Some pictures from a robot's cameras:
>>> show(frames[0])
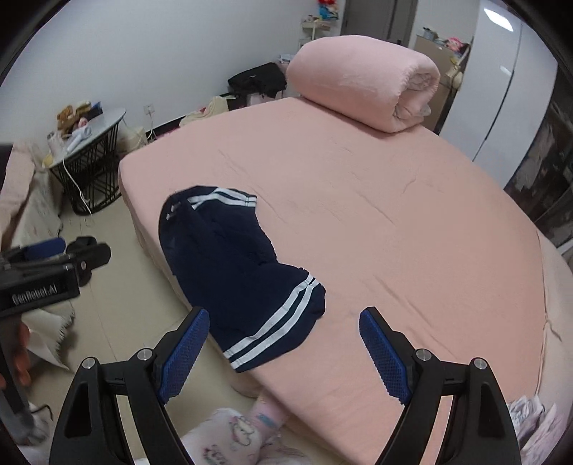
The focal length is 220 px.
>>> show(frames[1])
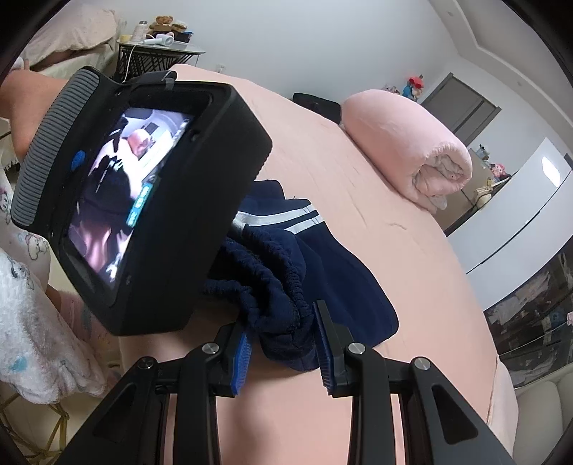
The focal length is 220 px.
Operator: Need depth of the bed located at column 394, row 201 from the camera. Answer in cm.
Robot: About 72.1 cm.
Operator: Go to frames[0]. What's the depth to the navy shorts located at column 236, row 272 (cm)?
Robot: That's 33.7 cm.
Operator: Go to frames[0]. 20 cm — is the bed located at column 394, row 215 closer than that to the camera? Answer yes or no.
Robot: No.
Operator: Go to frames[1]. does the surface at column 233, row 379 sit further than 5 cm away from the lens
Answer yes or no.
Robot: Yes.
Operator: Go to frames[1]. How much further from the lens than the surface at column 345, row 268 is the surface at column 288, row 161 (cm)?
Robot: The surface at column 288, row 161 is 18.0 cm farther back.
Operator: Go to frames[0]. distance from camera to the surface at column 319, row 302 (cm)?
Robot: That's 32.3 cm.
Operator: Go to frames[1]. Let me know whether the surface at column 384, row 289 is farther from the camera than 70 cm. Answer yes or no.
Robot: No.
